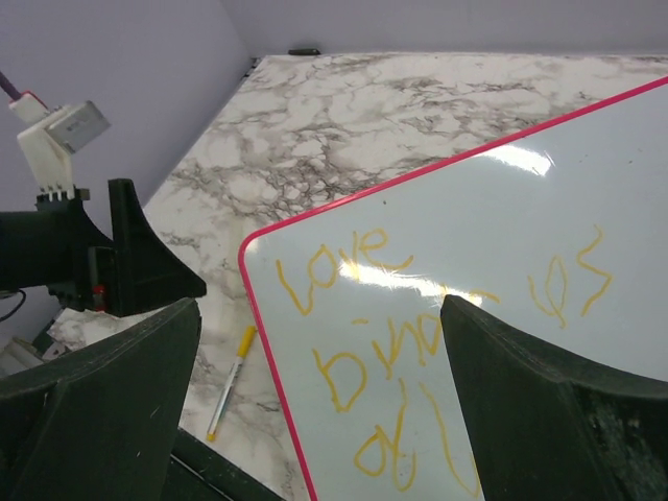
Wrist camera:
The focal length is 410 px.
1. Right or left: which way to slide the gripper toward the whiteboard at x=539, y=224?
Going by the photo, right.
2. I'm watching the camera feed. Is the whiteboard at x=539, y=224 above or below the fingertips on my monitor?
In the picture, the whiteboard at x=539, y=224 is above the fingertips.
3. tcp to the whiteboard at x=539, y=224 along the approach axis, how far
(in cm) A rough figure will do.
Approx. 15 cm.
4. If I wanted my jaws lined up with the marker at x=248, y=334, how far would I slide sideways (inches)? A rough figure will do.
For the marker at x=248, y=334: 4 in to the left.
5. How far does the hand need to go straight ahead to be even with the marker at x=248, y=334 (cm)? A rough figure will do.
18 cm.
